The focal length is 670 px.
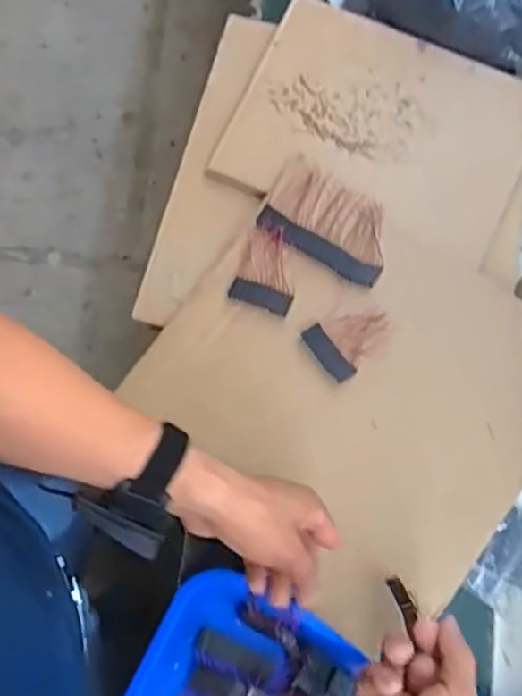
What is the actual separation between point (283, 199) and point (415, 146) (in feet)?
0.492

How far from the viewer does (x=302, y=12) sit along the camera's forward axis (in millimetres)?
723

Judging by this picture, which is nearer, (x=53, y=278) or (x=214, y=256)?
(x=214, y=256)

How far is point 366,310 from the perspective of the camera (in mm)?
633

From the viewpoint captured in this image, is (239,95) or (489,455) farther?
(239,95)

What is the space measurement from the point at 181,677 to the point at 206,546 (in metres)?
0.117

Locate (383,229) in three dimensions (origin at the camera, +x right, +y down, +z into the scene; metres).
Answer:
(0.119, -0.113, 0.653)

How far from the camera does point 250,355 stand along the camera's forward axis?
638 mm

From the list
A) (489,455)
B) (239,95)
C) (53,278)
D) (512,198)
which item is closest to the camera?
(489,455)

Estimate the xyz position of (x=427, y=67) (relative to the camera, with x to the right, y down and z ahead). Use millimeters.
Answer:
(175, -290, 714)

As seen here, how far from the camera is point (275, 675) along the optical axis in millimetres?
582

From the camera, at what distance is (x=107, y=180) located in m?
1.600

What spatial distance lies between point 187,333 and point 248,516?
0.233 metres

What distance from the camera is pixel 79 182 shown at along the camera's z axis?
62.88 inches

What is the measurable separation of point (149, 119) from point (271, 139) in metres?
1.017

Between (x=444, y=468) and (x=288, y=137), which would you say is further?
(x=288, y=137)

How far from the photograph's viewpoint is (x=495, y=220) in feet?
2.148

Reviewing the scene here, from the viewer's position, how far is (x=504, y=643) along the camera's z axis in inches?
23.79

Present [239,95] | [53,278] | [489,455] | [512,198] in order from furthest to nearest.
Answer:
[53,278]
[239,95]
[512,198]
[489,455]

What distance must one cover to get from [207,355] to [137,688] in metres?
0.300

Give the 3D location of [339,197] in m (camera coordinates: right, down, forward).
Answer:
(0.076, -0.143, 0.651)

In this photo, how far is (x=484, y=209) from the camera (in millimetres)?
657

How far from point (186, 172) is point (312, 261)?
0.539 ft
